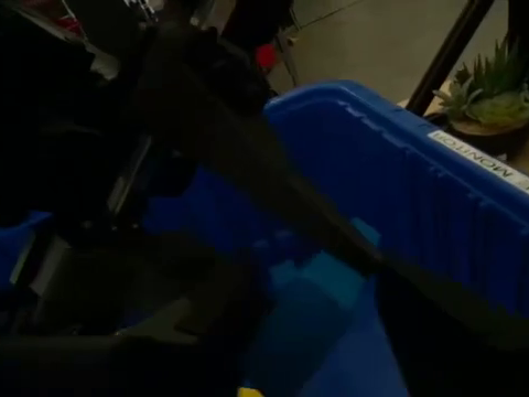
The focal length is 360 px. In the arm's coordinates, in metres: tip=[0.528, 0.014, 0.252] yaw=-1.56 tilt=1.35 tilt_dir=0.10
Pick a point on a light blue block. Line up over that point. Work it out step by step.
Light blue block: pixel (317, 289)
Where the gripper would land: (321, 263)
Offset right in the picture ≈ -0.001 m
Offset up in the picture ≈ -0.011 m
Picture right, in the arm's axes = (cos(yaw), sin(yaw)) = (cos(-1.56), sin(-1.56)) = (0.011, -1.000)
Picture up, in the arm's axes = (-sin(yaw), cos(yaw)) = (1.000, 0.011)
Move = offset right × picture right + offset up × picture up = -0.001 × (0.011, -1.000) + (-0.011) × (1.000, 0.011) = (-0.011, 0.001) m
Goal = tip + move = (0.528, 0.014) + (-0.011, 0.001) = (0.517, 0.015) m
Length of the move = √((-0.011)² + 0.001²) = 0.011 m
Lined up before moving (within 0.02 m)? 0.011 < 0.02, so yes
